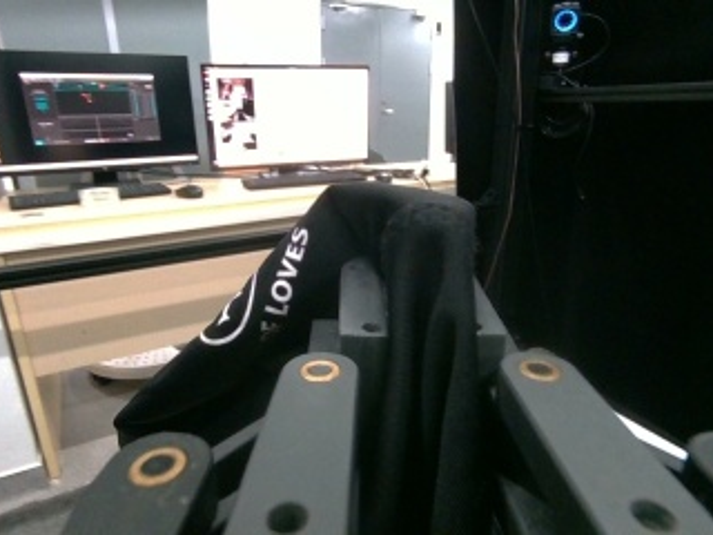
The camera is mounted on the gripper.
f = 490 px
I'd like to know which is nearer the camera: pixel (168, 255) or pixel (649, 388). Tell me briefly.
Pixel (168, 255), it seems.

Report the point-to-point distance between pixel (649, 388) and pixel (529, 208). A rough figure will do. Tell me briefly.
Around 0.6 m, point to point.

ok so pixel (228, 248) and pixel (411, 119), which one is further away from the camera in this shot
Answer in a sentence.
Pixel (411, 119) sits farther back.

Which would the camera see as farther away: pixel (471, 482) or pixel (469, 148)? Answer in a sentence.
Pixel (469, 148) is the more distant one.

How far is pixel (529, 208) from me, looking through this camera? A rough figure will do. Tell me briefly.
1.5 m.

